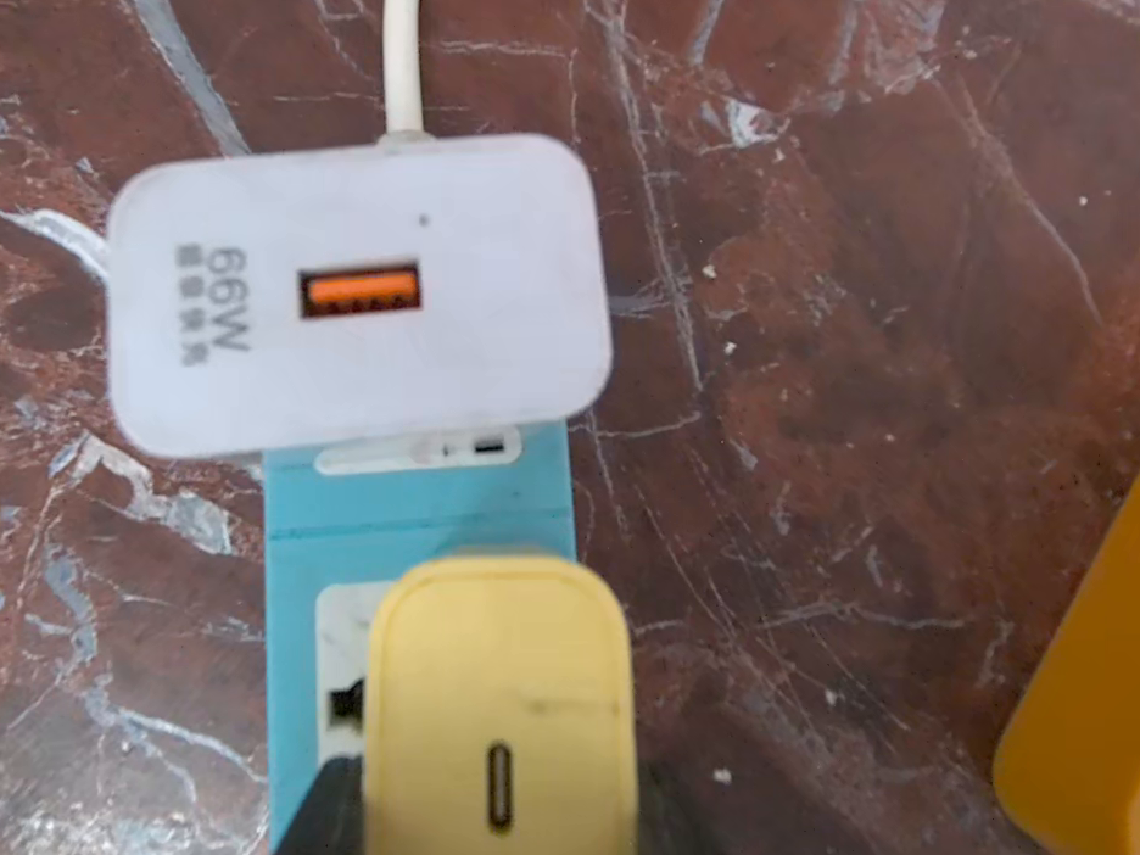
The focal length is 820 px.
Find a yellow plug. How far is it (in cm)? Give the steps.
Location: (499, 661)
Opposite edges: (364, 799), (636, 799)
Apparent size = 636 - 364 = 272 px
Actual size: about 2.7 cm
Distance from the camera = focal length * actual size / apparent size = 820 * 2.7 / 272 = 8.1 cm
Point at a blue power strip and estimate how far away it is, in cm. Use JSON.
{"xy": [353, 529], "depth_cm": 12.1}
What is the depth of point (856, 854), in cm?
15.5
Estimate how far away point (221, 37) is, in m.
0.173
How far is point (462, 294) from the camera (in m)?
0.085
